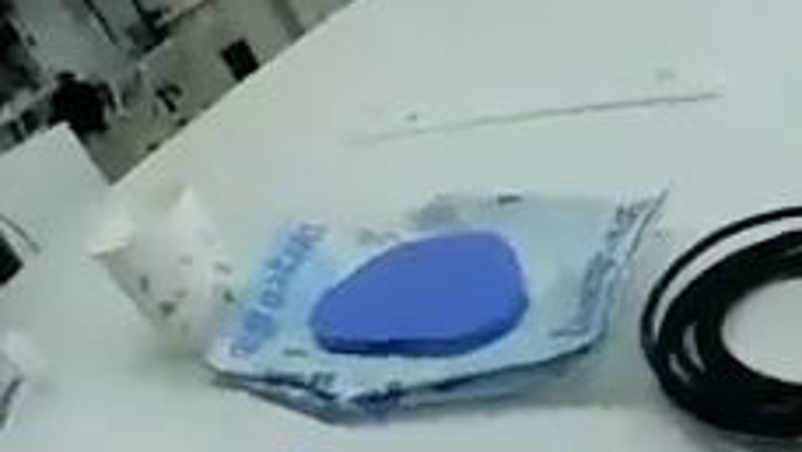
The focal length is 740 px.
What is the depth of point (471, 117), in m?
0.50
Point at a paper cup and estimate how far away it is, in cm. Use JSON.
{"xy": [166, 257], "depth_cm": 37.5}
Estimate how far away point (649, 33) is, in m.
0.48
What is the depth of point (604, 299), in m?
0.25
